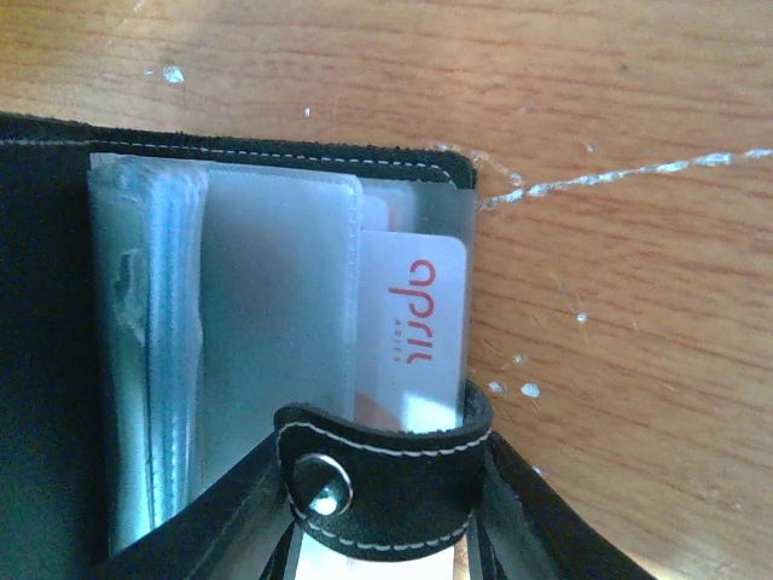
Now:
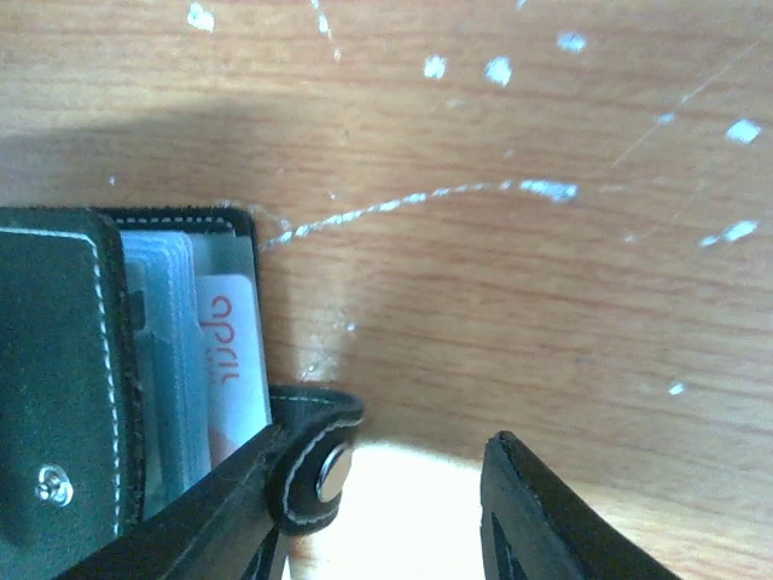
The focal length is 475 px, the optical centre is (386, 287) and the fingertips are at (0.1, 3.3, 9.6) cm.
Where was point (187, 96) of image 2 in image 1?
[413, 9]
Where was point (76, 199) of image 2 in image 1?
[264, 131]
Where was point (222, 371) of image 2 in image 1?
[411, 349]
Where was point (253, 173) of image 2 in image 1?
[483, 111]
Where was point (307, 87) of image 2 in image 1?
[580, 1]
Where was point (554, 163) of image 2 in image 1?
out of view
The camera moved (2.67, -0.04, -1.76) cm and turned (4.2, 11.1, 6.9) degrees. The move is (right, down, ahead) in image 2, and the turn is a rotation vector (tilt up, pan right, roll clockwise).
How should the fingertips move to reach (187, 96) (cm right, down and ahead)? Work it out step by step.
Match in image 1: (413, 9)
Lens distortion: small
Without the rotation = (413, 9) rotated by (-4.2, -11.1, -6.9) degrees = (291, 55)
Shift in x = 291 - 187 = 104 px
Pixels from centre = 291 - 386 = -95 px
Depth = (focal length × move right - pixels from centre × move ahead) / shift = (475 × 2.67 - (-95) × (-1.76)) / 104 = (1268.25 - 167.2) / 104 = 1101.05 / 104 = 10.6 cm
Right of the camera = (x - centre x) × depth / focal length = (187 - 386) × 10.6 / 475 = -4.4 cm
Down from the camera = (y - centre y) × depth / focal length = (96 - 287) × 10.6 / 475 = -4.3 cm
Offset = (right, down, depth) - fingertips = (-4.4, -4.3, 10.6) - (0.1, 3.3, 9.6) = (-4.5, -7.6, 1.0) cm
Between the fingers? no
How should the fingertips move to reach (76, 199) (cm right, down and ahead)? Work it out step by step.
Match in image 1: (264, 131)
Lens distortion: small
Without the rotation = (264, 131) rotated by (-4.2, -11.1, -6.9) degrees = (146, 181)
Shift in x = 146 - 76 = 70 px
Pixels from centre = 146 - 386 = -240 px
Depth = (focal length × move right - pixels from centre × move ahead) / shift = (475 × 2.67 - (-240) × (-1.76)) / 70 = (1268.25 - 422.4) / 70 = 845.85 / 70 = 12.1 cm
Right of the camera = (x - centre x) × depth / focal length = (76 - 386) × 12.1 / 475 = -7.9 cm
Down from the camera = (y - centre y) × depth / focal length = (199 - 287) × 12.1 / 475 = -2.2 cm
Offset = (right, down, depth) - fingertips = (-7.9, -2.2, 12.1) - (0.1, 3.3, 9.6) = (-8.0, -5.5, 2.5) cm
Between the fingers? no
